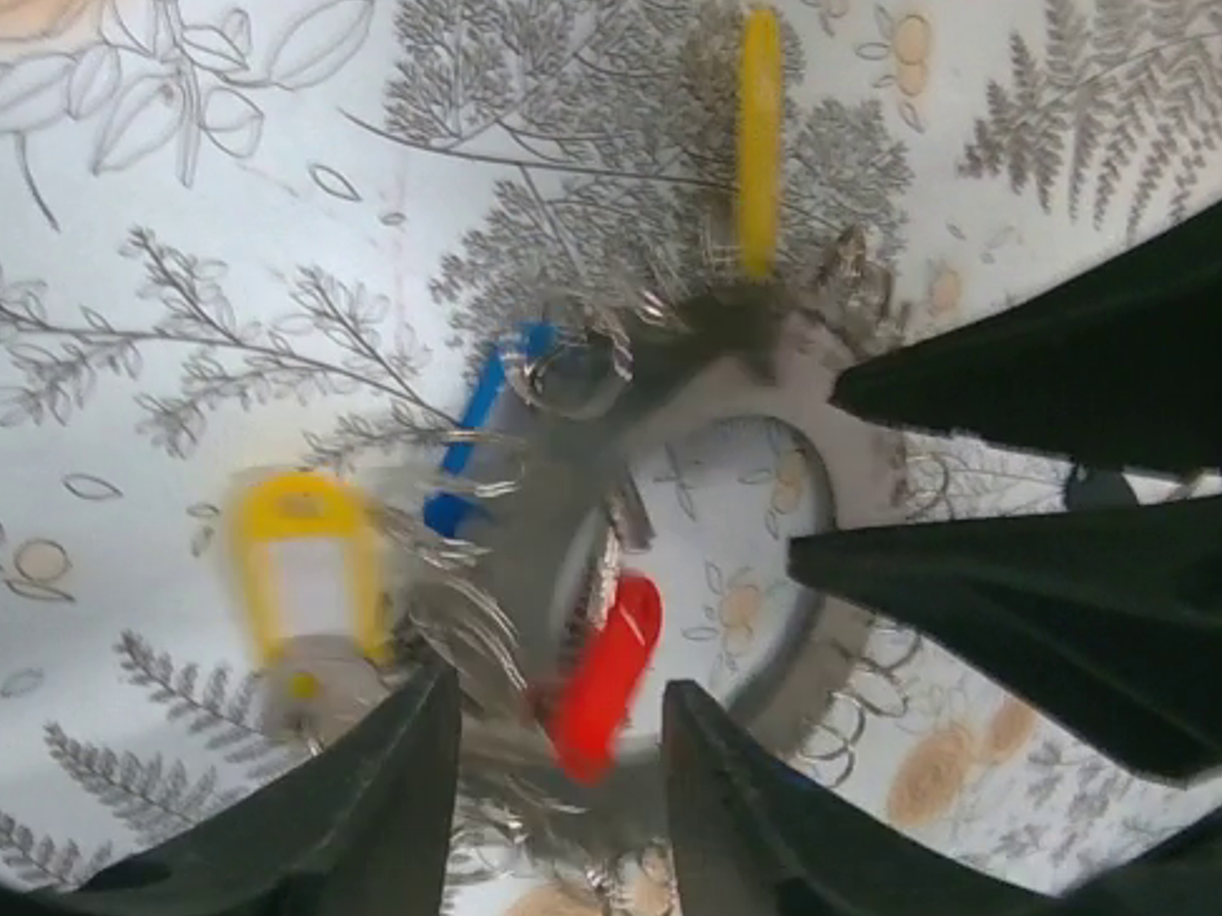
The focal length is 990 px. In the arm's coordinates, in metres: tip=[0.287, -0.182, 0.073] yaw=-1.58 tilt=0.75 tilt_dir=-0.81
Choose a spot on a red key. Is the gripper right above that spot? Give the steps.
Red key: pixel (593, 706)
Where the gripper would land: (403, 581)
Offset right in the picture ≈ 0.040 m
Offset up in the picture ≈ -0.037 m
Picture right, in the arm's axes = (cos(yaw), sin(yaw)) = (cos(-1.58), sin(-1.58)) = (-0.009, -1.000)
Picture up, in the arm's axes = (-sin(yaw), cos(yaw)) = (1.000, -0.009)
Move = offset right · picture right + offset up · picture up = 0.040 · (-0.009, -1.000) + (-0.037) · (1.000, -0.009) = (-0.037, -0.040) m
Goal = tip + move = (0.287, -0.182) + (-0.037, -0.040) = (0.250, -0.222) m
Distance to move = √((-0.037)² + (-0.040)²) = 0.054 m
Lined up (within 0.02 m)? 0.054 ≥ 0.02, so no
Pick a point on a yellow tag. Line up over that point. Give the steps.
Yellow tag: pixel (302, 535)
Where the gripper would land: (403, 581)
Offset right in the picture ≈ -0.019 m
Offset up in the picture ≈ 0.013 m
Picture right, in the arm's axes = (cos(yaw), sin(yaw)) = (cos(-1.58), sin(-1.58)) = (-0.009, -1.000)
Picture up, in the arm's axes = (-sin(yaw), cos(yaw)) = (1.000, -0.009)
Move = offset right · picture right + offset up · picture up = -0.019 · (-0.009, -1.000) + 0.013 · (1.000, -0.009) = (0.013, 0.019) m
Goal = tip + move = (0.287, -0.182) + (0.013, 0.019) = (0.300, -0.163) m
Distance to move = √(0.013² + 0.019²) = 0.023 m
Lined up before the move (within 0.02 m)? 0.023 ≥ 0.02, so no
